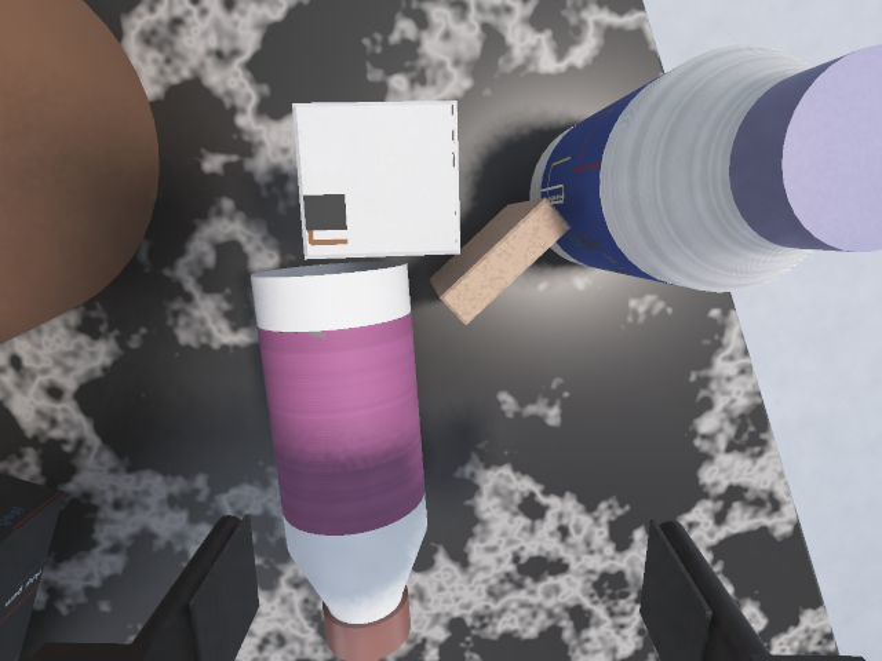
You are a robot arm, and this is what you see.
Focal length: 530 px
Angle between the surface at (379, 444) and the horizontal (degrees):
29
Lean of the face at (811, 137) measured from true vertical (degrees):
90
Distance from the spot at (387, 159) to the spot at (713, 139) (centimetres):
6
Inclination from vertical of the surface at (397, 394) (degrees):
41
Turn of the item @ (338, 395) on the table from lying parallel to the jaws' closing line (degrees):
86
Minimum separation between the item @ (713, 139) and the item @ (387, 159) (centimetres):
3
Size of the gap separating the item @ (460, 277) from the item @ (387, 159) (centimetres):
1
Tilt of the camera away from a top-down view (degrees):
12
